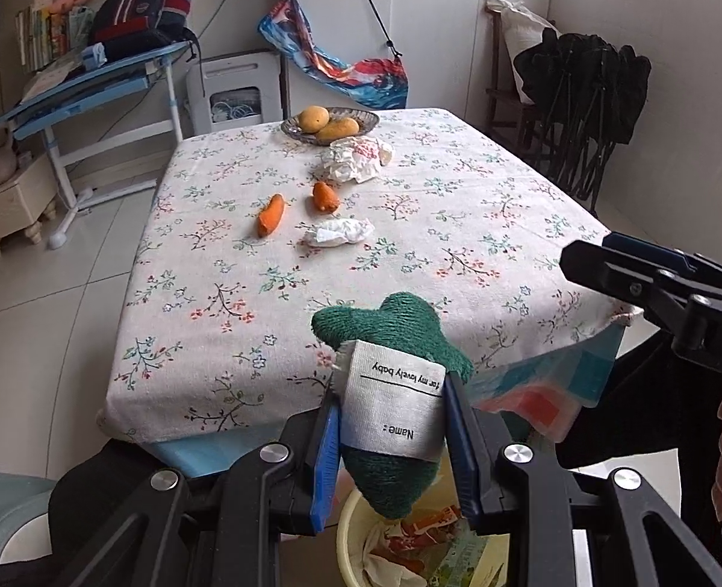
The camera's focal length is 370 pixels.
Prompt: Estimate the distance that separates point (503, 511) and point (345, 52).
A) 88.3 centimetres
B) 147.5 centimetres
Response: B

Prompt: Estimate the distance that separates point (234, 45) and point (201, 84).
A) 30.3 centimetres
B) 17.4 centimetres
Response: A

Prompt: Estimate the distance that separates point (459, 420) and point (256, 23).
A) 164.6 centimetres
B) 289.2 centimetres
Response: A

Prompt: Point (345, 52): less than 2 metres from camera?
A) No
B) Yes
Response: B

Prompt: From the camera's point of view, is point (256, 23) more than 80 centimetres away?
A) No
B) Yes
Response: B

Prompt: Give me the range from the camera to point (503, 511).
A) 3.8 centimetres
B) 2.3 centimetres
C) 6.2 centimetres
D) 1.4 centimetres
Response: C

